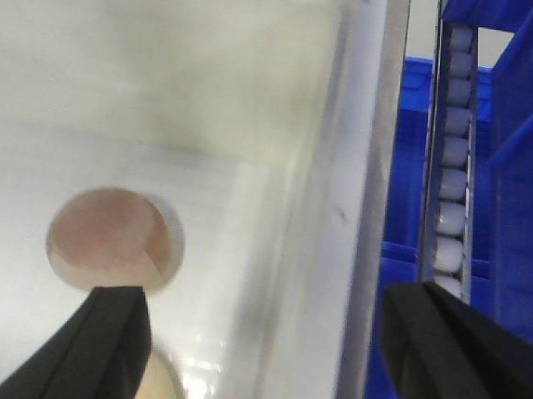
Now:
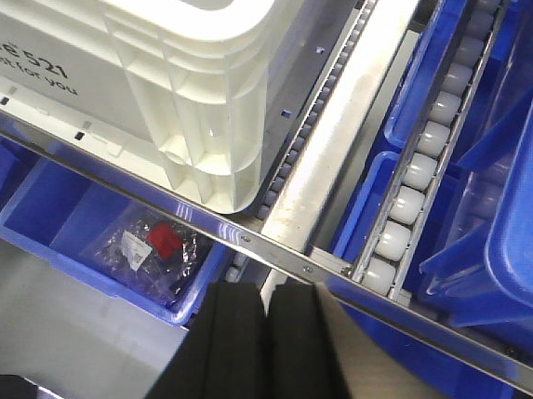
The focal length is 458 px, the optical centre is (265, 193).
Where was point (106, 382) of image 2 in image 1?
out of view
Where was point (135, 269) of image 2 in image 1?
out of view
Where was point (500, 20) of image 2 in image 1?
[473, 178]
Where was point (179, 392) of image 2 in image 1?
on the gripper
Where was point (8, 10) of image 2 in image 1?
out of view
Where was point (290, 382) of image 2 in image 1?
on the gripper
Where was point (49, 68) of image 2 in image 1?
out of view
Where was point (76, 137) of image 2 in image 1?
out of view
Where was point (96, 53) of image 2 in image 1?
out of view
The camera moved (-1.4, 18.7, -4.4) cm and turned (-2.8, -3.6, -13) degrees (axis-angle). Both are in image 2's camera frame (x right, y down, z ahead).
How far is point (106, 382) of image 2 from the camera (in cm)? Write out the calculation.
Match in image 1: out of view, so can't triangulate
Depth ≈ 93.7 cm
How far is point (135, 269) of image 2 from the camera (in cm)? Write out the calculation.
Match in image 1: out of view, so can't triangulate
Depth ≈ 83.8 cm
